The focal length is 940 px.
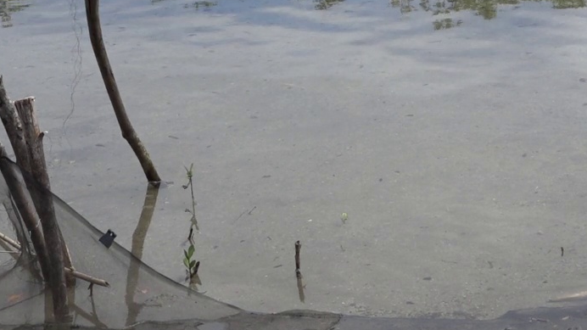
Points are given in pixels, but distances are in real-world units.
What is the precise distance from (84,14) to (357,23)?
7.16ft

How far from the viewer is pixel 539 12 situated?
635 centimetres

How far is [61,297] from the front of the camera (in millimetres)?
3033

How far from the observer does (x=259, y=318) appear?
2.93 metres

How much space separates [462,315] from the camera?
3.03 m

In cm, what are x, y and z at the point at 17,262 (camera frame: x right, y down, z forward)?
(-90, 32, 317)

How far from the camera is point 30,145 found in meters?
2.96

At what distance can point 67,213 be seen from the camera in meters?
3.07

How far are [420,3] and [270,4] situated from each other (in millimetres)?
1149

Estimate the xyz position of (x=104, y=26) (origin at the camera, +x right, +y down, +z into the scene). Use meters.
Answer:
(-1.33, -0.98, 6.84)

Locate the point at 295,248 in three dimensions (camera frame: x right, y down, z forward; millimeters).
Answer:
(8, 292, 3318)

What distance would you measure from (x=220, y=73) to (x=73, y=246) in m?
2.63

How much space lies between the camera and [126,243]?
376cm

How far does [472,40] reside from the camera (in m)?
5.88

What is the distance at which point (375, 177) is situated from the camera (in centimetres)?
409

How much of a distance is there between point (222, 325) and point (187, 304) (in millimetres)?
152

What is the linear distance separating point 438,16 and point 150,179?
3.04m
